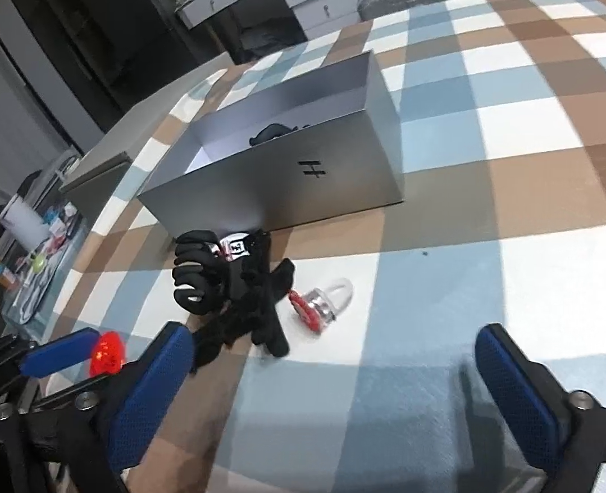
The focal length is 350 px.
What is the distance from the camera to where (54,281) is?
0.730 meters

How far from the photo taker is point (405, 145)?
229mm

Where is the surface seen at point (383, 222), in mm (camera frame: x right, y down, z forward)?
(46, -14, 193)

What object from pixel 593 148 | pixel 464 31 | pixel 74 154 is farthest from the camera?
pixel 74 154

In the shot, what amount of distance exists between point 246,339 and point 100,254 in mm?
297

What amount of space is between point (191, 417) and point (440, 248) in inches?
6.32

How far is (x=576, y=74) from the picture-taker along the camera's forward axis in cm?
18.6

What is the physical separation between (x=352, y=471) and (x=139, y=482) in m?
0.132

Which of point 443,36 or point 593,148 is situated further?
point 443,36

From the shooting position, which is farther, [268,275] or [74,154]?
[74,154]

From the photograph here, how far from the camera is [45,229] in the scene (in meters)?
0.998

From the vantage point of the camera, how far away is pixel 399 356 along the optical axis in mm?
139

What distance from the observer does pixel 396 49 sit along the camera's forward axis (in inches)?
14.10

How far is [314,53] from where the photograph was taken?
0.497 metres

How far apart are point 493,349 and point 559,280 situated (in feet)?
0.199

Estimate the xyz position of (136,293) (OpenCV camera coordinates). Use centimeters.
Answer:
(-14.6, 4.2, 27.8)

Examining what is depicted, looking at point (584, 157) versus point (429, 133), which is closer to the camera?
point (584, 157)

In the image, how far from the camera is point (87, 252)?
0.402 meters

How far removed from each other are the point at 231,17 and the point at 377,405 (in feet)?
8.011

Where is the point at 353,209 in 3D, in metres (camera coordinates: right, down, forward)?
(0.030, -0.022, 0.207)

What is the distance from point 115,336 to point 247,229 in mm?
116

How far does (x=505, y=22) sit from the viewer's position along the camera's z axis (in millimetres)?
293

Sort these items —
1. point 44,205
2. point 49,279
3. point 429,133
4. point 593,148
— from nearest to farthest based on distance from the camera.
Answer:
1. point 593,148
2. point 429,133
3. point 49,279
4. point 44,205
